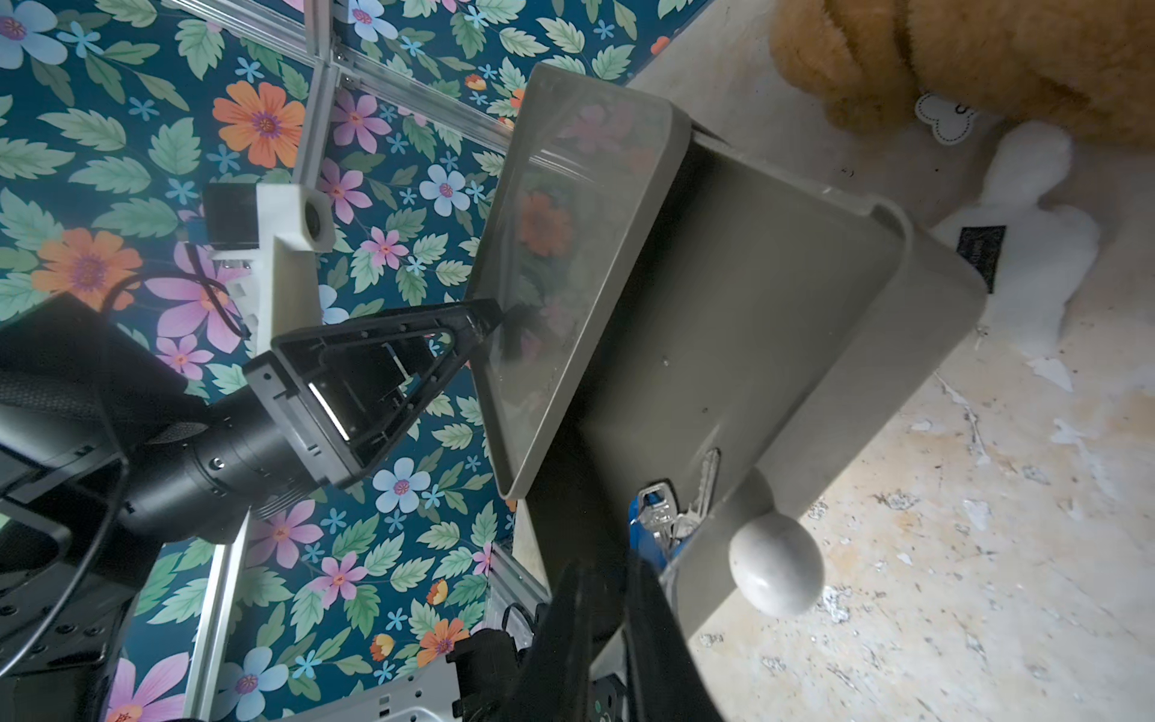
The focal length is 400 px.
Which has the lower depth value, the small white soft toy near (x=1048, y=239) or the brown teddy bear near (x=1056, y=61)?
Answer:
the brown teddy bear
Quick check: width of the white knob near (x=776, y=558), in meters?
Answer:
0.027 meters
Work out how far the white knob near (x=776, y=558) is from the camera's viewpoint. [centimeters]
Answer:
12.2 centimeters
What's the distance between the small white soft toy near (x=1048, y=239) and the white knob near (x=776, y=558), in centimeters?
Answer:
20.0 centimeters
